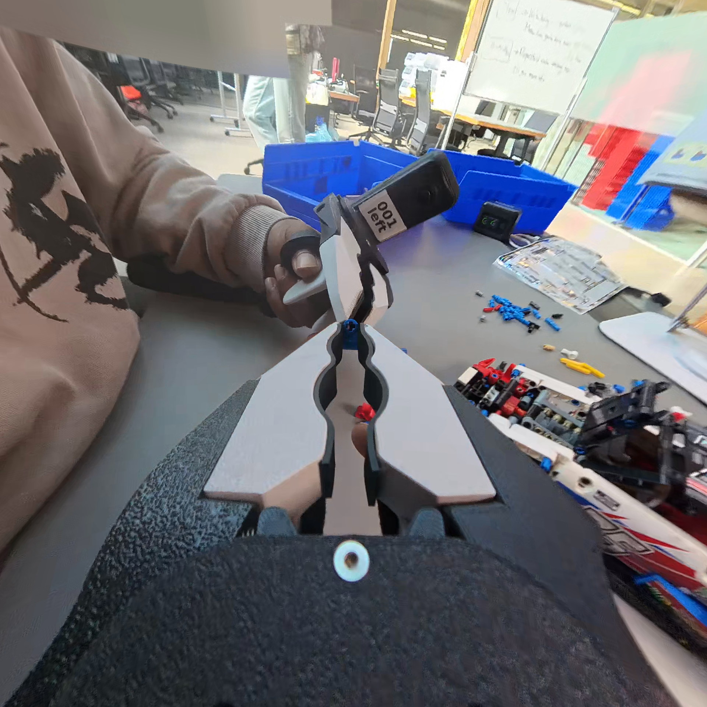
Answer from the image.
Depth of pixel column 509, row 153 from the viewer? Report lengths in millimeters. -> 3464
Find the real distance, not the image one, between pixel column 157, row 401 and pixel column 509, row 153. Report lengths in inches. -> 176.0
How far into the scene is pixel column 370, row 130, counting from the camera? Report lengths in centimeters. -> 427.8
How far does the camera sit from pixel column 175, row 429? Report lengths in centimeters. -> 21.6
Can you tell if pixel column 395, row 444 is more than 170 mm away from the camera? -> No.
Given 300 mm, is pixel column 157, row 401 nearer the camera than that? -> Yes.
